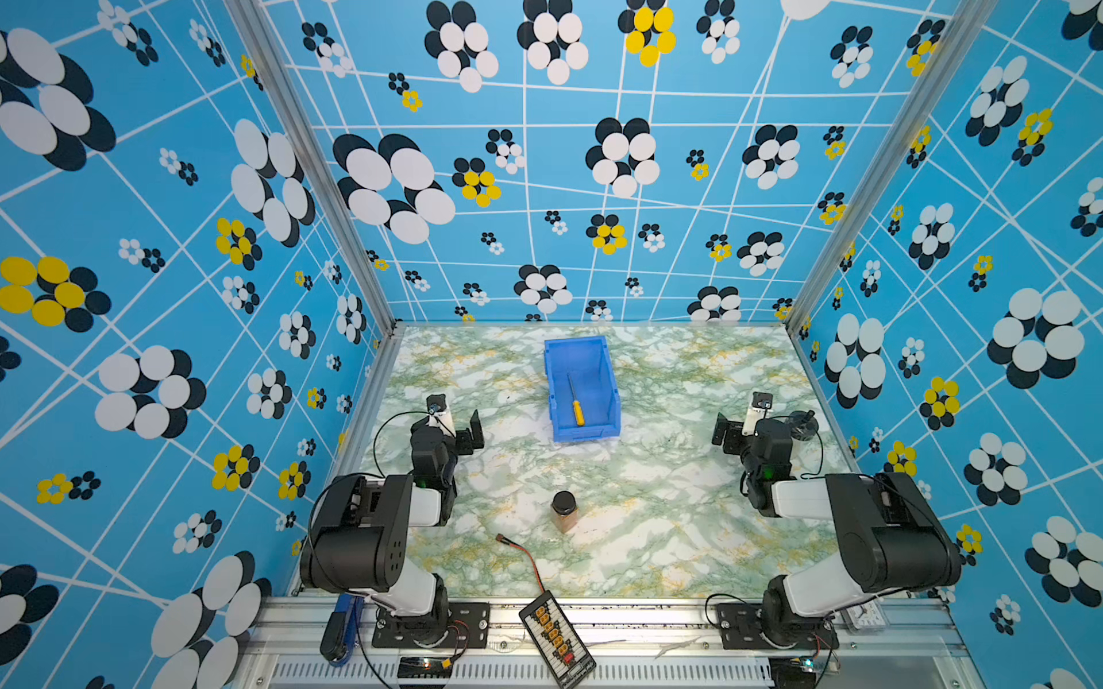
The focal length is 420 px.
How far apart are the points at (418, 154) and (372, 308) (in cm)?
47.8
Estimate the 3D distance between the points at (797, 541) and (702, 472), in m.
0.215
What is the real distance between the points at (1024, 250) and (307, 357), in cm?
126.4
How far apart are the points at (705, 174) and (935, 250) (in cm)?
45.6
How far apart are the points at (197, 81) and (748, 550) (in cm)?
121.9
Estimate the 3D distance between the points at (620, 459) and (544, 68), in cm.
80.3
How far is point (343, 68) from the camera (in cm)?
77.8
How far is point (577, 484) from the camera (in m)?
0.921
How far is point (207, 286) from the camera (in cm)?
65.1
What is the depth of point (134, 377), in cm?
54.6
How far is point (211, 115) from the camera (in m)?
0.664
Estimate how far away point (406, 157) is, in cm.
90.3
